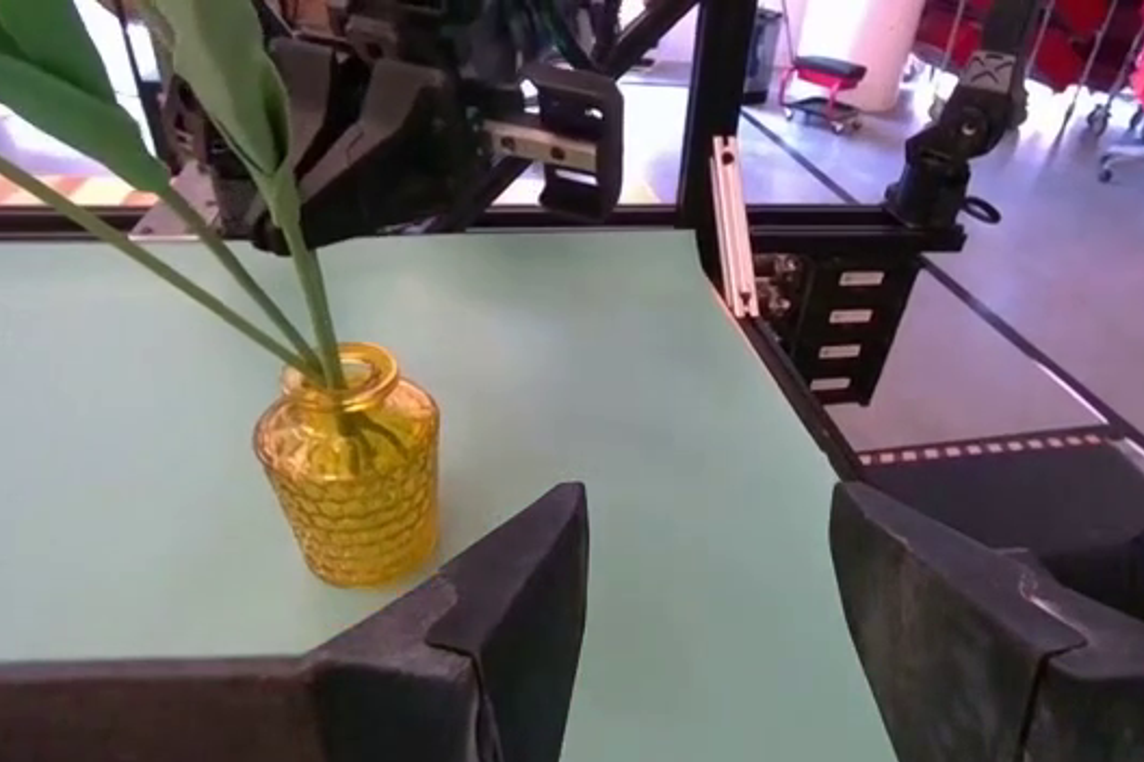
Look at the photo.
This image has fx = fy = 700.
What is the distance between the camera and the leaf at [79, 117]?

155 mm

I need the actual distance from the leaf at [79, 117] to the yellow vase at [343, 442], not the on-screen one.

145 mm

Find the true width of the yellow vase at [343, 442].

67 mm

